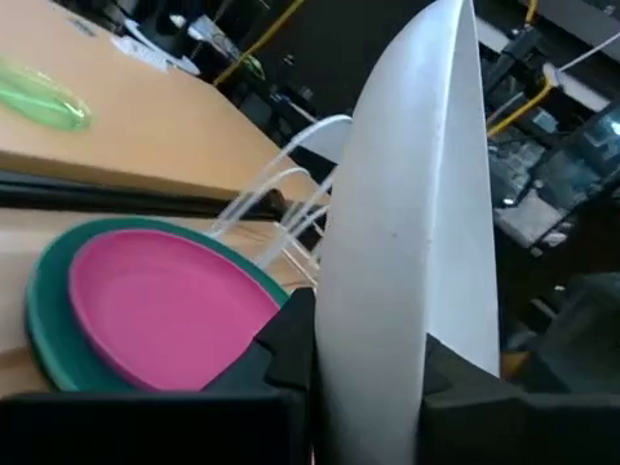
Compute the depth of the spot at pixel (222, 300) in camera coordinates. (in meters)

0.405 m.

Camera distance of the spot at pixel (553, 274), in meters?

0.585 m.

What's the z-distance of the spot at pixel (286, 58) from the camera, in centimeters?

278.7 cm.

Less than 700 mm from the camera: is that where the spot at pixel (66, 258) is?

Yep.

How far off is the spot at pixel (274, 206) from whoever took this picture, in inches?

31.5 in.

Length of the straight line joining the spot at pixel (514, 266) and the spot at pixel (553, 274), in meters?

0.051 m.

